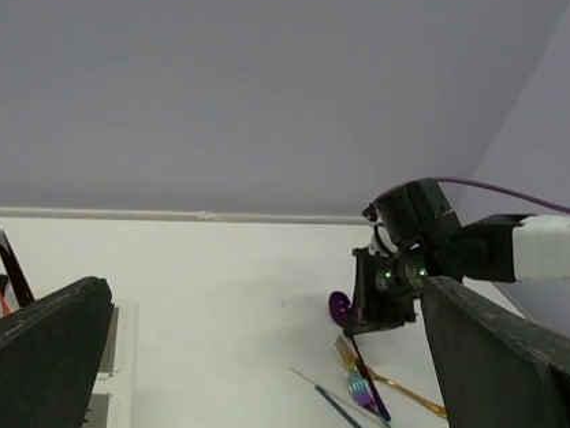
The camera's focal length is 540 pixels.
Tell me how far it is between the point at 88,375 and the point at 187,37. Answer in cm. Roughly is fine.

64 centimeters

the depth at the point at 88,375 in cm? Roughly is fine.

13 centimeters

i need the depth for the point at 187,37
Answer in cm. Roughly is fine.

71 centimeters

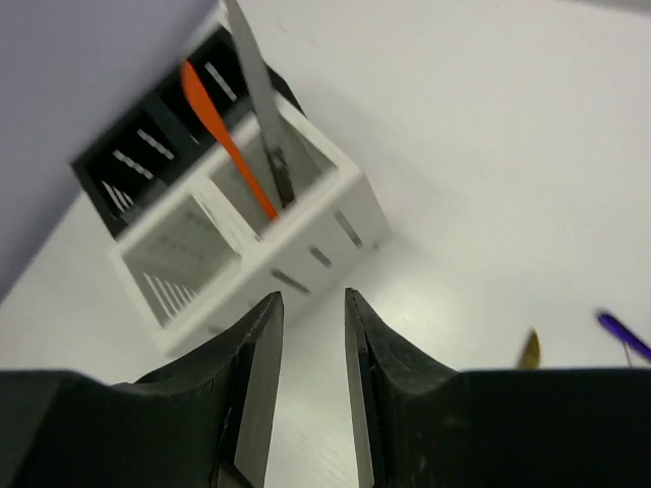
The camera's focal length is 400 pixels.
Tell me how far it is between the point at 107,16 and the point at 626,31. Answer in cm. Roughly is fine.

57 centimeters

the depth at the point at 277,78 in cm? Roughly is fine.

32 centimeters

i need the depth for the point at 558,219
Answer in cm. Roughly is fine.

35 centimeters

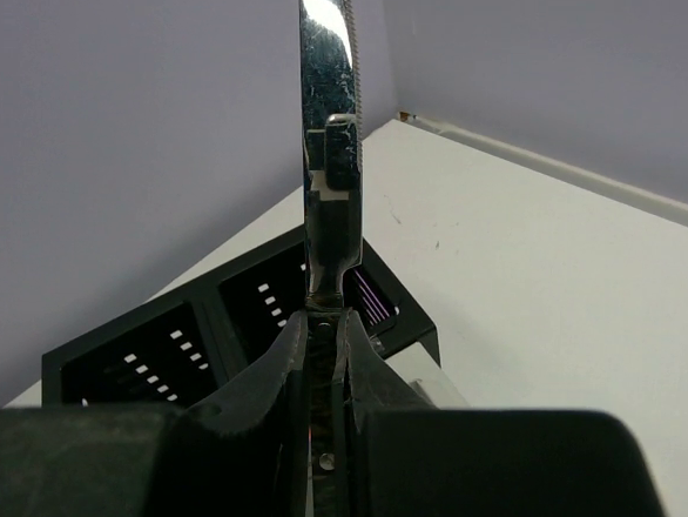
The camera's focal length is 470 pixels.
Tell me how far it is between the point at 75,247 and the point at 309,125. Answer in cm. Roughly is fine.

38 centimeters

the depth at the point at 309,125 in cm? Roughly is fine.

11 centimeters

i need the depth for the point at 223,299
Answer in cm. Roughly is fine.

25 centimeters

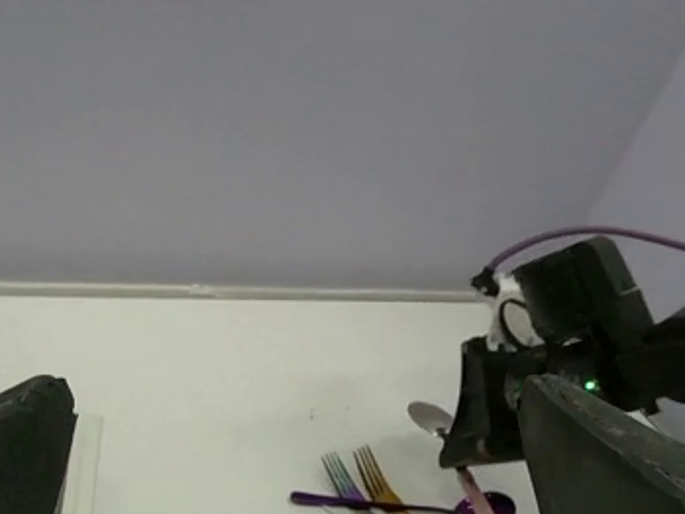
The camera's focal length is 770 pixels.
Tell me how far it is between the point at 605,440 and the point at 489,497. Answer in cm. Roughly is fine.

62 centimeters

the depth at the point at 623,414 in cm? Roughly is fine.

12 centimeters

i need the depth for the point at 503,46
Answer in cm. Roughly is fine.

87 centimeters

